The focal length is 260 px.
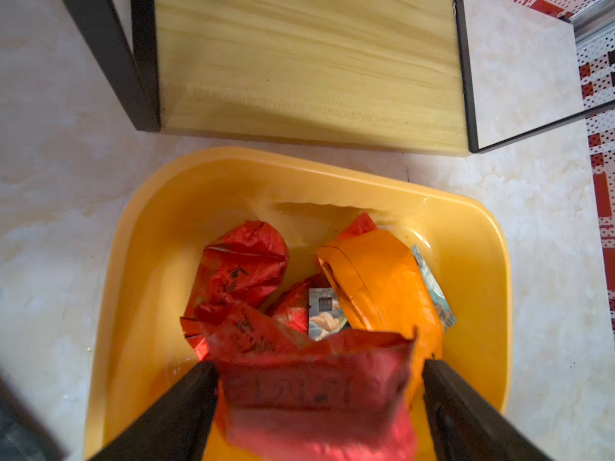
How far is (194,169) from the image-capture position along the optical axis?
0.120 m

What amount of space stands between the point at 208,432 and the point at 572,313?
17.67 inches

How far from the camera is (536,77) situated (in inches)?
12.85

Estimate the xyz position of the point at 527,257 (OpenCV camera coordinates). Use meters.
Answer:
(0.264, 0.030, 0.299)

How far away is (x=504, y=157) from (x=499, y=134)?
0.086ft

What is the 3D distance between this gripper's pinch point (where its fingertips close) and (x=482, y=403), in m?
0.052

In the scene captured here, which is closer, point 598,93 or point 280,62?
point 280,62

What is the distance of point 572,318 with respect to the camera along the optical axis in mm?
325

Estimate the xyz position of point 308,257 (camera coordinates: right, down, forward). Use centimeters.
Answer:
(0.2, 1.9, 19.8)

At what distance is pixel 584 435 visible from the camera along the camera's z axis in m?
0.319

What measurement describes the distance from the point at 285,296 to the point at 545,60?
18.00 inches

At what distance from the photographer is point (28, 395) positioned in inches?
5.64

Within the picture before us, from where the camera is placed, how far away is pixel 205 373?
0.088 m

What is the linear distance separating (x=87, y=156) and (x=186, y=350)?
0.408ft

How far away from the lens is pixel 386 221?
0.214m

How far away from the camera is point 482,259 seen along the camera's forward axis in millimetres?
206

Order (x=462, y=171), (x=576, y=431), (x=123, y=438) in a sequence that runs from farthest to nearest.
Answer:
(x=576, y=431)
(x=462, y=171)
(x=123, y=438)

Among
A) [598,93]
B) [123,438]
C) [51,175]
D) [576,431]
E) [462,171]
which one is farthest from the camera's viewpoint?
[598,93]

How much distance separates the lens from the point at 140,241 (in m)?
0.119

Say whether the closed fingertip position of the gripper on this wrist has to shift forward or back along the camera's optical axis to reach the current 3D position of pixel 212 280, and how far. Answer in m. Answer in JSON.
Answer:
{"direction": "forward", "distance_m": 0.045}

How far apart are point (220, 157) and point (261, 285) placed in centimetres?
6.7

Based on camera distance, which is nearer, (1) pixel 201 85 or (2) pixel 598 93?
(1) pixel 201 85

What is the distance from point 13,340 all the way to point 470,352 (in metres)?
0.305

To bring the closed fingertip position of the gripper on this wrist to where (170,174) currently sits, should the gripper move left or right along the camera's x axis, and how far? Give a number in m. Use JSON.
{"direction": "left", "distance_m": 0.063}

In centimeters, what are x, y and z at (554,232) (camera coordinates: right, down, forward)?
(32.0, 0.3, 32.1)

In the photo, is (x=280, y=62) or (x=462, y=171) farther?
(x=462, y=171)

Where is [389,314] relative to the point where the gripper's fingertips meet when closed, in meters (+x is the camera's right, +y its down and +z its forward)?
(0.048, 0.000, 0.066)
